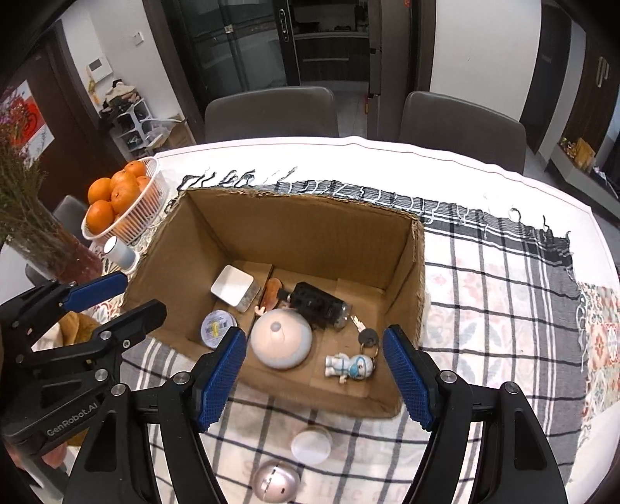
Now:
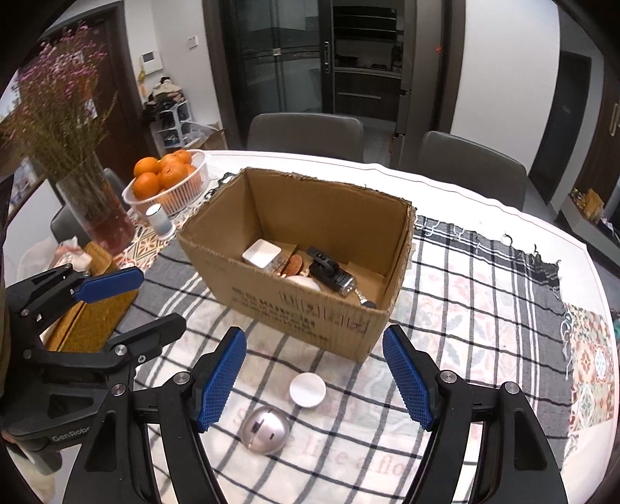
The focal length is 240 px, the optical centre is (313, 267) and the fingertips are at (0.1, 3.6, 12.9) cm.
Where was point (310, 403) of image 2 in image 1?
[316, 461]
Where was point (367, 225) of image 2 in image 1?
[358, 241]
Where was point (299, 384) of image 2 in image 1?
[301, 444]
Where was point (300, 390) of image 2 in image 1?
[303, 450]
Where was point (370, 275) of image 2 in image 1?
[366, 292]
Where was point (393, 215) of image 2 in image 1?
[391, 231]
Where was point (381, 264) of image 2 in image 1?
[379, 278]
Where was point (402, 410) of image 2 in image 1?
[415, 442]
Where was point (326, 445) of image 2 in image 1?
[339, 486]
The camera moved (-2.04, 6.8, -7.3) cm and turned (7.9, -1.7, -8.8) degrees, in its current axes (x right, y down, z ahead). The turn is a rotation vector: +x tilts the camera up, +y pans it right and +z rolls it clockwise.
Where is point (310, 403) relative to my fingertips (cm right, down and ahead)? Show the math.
Match in image 1: (316, 461)
Lens distortion: too large to triangulate
Depth by eye: about 22.5 cm
Right of the camera: about -0.4 cm
Down from the camera: about 14.4 cm
Offset = (right, down, depth) - fingertips = (-0.4, 14.4, 22.5) - (0.1, 3.6, 12.9) = (-0.5, 10.8, 9.6) cm
Is that point where the fingertips would close? no
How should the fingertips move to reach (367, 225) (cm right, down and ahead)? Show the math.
Match in image 1: (358, 241)
Lens distortion: small
Without the rotation = (358, 241) rotated by (-7.9, 1.7, 8.8) degrees = (366, 282)
Parallax in y = 282 - 225 = 57 px
Pixels from centre = 282 - 267 = 15 px
Depth = (focal length * move down - pixels from centre * move ahead) / parallax = (240 * 6.8 - 15 * (-7.3)) / 57 = (1632 - (-109.5)) / 57 = 1741.5 / 57 = 30.6 cm
Right of the camera: about 7.1 cm
Down from the camera: about -5.5 cm
Offset = (right, down, depth) - fingertips = (7.1, -5.5, 30.6) - (0.1, 3.6, 12.9) = (7.0, -9.1, 17.7) cm
Is that point where the fingertips would close? no
